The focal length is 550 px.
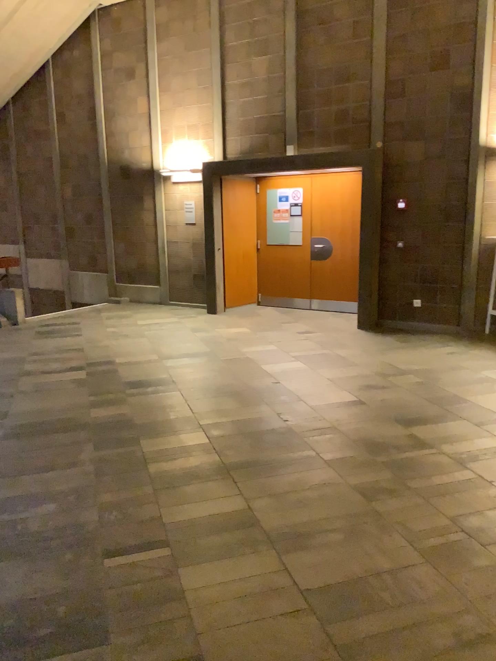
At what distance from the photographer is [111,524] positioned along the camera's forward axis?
273 centimetres

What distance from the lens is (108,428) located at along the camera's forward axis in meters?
3.92

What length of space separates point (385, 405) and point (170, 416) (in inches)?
66.2

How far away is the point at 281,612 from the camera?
6.95ft

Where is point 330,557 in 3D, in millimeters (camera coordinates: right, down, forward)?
(371, 1041, 2432)

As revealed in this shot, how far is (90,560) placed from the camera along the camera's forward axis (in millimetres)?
2443

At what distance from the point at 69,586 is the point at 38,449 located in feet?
4.98

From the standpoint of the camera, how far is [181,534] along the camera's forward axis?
2629mm

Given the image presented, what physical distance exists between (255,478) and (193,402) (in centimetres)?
135

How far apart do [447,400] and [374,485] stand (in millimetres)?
1654

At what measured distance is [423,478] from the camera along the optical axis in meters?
3.15

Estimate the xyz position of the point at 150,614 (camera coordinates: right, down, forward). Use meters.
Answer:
(-0.37, 1.12, 2.11)

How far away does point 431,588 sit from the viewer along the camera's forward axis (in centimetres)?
223

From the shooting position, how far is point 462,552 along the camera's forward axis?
2453mm

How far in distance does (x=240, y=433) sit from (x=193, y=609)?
5.65ft

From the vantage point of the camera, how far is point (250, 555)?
8.07 ft

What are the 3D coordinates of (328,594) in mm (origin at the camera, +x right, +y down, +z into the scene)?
(327, 1090, 2207)
